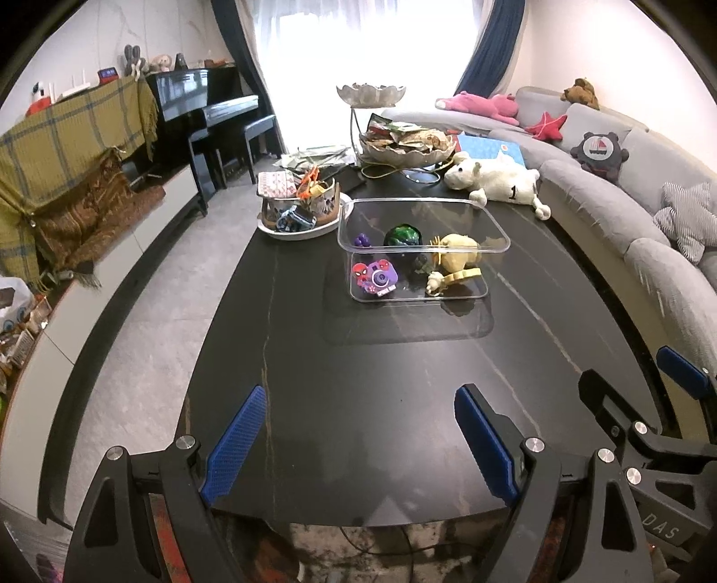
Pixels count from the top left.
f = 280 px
Operator: The point at (121, 335) further away than the point at (235, 232)?
Robot: no
Operator: Please compare the point at (346, 263) and the point at (501, 337) and say which is nearer to the camera.
Robot: Between the point at (346, 263) and the point at (501, 337), the one closer to the camera is the point at (501, 337).
Operator: Between the point at (355, 465) and the point at (240, 298), which is nearer the lens?
Robot: Looking at the point at (240, 298) and the point at (355, 465), what sits nearer the lens is the point at (355, 465).
Operator: Could you check if the point at (175, 126) is closer to the camera than 500 mm?
Robot: no
Operator: Tell me how far it is between the point at (121, 335) and the point at (501, 337). Answer in millimeters.
Robot: Straight-line distance, the point at (121, 335) to the point at (501, 337): 1422 mm.
